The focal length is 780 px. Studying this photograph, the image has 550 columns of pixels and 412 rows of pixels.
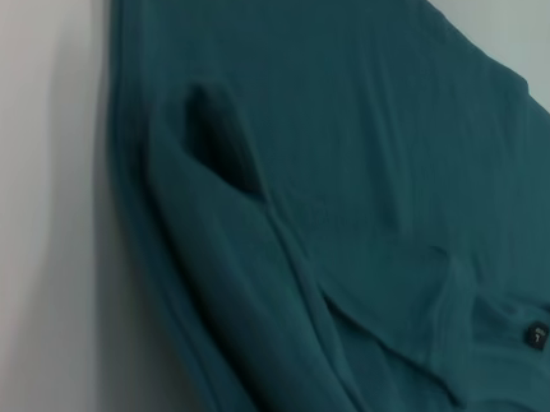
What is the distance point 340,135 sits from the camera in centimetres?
37.6

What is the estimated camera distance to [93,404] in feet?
0.707

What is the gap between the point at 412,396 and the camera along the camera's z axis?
1.044 ft

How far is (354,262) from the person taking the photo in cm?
33.2

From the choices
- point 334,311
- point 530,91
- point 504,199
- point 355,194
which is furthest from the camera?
point 530,91

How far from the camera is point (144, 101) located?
0.928 feet

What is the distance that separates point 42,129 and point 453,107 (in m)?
0.315

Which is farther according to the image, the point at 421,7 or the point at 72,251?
the point at 421,7

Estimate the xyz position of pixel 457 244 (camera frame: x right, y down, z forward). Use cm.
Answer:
(9.9, 2.1, 41.9)

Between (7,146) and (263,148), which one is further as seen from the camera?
(263,148)

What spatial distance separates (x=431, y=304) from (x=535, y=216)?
213 mm

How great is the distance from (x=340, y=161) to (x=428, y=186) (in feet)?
0.255

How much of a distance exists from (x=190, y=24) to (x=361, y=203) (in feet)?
0.363

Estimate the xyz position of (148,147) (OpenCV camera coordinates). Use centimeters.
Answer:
(-4.3, -2.0, 26.8)

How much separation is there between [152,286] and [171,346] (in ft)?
0.065

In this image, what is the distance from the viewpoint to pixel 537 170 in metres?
0.566

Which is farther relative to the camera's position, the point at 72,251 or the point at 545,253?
the point at 545,253

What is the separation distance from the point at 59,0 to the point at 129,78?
0.034 metres

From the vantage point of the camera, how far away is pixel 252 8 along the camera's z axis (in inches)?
14.40

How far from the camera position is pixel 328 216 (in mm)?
337

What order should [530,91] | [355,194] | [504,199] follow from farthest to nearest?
[530,91]
[504,199]
[355,194]

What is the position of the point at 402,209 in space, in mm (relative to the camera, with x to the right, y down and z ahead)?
(63, 2, 383)

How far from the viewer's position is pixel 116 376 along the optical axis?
8.87 inches
